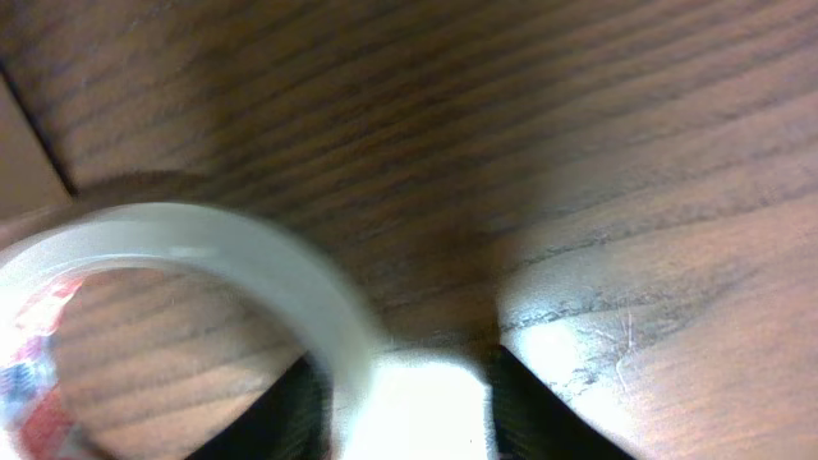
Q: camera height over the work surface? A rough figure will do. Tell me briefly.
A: It's 0.08 meters up.
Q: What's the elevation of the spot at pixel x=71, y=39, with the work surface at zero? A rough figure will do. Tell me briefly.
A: It's 0.00 meters up.
